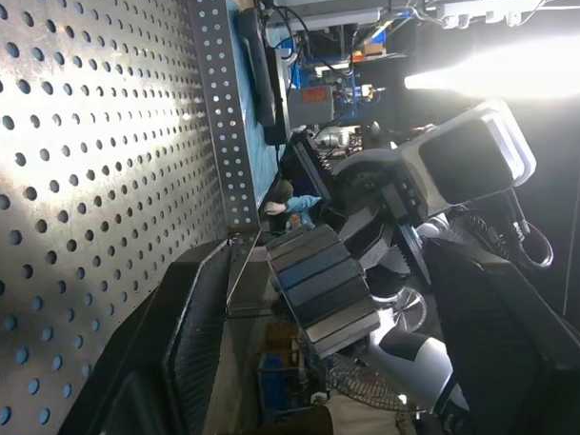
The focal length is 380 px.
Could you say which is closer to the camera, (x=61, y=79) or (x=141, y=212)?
(x=61, y=79)

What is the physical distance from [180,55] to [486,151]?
290 mm

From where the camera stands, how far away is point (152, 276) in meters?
0.255

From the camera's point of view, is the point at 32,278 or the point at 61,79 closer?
the point at 32,278

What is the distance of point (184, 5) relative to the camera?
38.4 cm

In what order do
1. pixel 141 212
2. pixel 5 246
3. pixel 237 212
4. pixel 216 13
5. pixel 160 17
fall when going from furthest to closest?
1. pixel 237 212
2. pixel 216 13
3. pixel 160 17
4. pixel 141 212
5. pixel 5 246

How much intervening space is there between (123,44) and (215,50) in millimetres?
181

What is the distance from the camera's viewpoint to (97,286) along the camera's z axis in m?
0.193

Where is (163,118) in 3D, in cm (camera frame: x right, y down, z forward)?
(-10.3, -8.0, 30.2)

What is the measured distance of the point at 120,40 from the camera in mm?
244

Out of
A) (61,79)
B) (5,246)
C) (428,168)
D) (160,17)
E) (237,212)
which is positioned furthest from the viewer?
(237,212)

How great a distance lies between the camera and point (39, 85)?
0.168 meters

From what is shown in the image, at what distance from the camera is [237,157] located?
44.9 centimetres

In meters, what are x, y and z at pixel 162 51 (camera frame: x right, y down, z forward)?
(-0.107, -0.140, 0.311)

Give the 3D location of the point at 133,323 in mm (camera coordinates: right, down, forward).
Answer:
(-29, 20, 68)

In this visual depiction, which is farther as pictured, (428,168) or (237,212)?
(237,212)

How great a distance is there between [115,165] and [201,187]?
0.158 metres

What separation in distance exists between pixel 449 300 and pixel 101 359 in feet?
0.251

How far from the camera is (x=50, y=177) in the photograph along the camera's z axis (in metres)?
0.169

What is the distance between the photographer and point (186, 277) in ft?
0.254

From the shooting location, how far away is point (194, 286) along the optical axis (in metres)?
0.076

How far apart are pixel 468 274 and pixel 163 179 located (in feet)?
0.836
